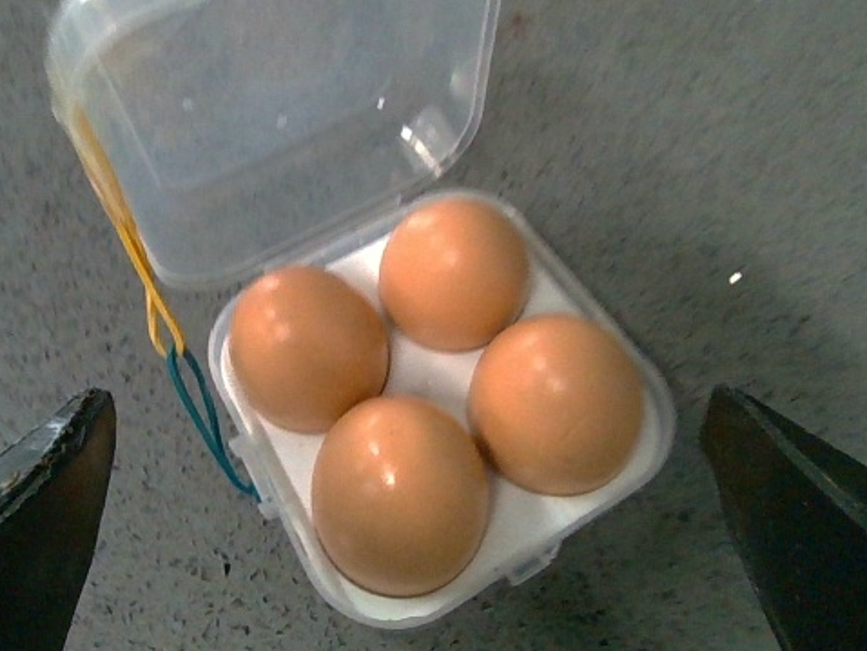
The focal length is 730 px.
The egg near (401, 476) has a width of 4 centimeters.
